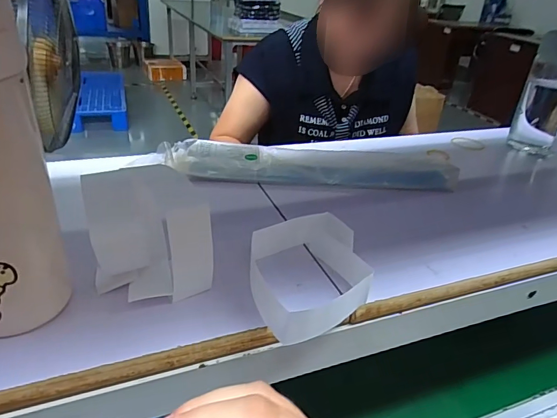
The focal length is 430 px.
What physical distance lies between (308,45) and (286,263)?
0.697 meters

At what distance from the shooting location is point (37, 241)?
9.95 inches

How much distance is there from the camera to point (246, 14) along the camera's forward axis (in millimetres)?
2664

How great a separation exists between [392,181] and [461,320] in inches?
7.07

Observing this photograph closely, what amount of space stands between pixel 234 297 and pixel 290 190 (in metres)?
0.177

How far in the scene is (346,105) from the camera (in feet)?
3.172

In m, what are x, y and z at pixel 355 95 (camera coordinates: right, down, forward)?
(0.174, -0.259, 0.963)

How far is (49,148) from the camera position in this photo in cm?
105.1

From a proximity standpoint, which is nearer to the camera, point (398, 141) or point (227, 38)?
point (398, 141)

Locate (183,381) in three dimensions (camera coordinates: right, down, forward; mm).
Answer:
(-60, 109, 271)

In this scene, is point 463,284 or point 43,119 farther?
point 43,119

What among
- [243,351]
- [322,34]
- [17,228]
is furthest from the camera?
[322,34]

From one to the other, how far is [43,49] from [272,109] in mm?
508

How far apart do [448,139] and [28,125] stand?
56.0 centimetres

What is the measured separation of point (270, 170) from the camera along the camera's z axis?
0.468 meters

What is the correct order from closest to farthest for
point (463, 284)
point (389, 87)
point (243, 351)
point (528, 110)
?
point (243, 351), point (463, 284), point (528, 110), point (389, 87)

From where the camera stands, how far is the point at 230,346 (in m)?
0.274

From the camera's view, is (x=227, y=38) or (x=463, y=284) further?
(x=227, y=38)

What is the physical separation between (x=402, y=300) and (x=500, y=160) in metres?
0.404

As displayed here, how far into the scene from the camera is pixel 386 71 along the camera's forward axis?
0.940m

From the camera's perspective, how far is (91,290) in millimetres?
297

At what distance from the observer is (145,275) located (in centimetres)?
30.6

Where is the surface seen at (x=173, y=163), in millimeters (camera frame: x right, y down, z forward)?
(-113, -49, 459)
